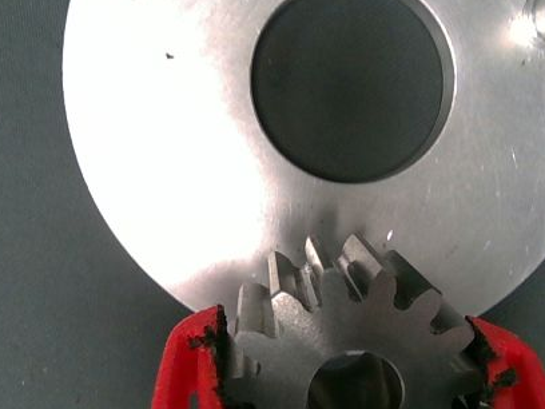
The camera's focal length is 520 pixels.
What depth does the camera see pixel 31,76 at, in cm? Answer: ~12.3 centimeters
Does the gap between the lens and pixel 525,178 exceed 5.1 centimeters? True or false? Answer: true
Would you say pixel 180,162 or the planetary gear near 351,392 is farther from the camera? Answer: pixel 180,162
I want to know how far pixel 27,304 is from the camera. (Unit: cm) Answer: ~12.9 centimeters
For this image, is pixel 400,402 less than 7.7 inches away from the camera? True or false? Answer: true
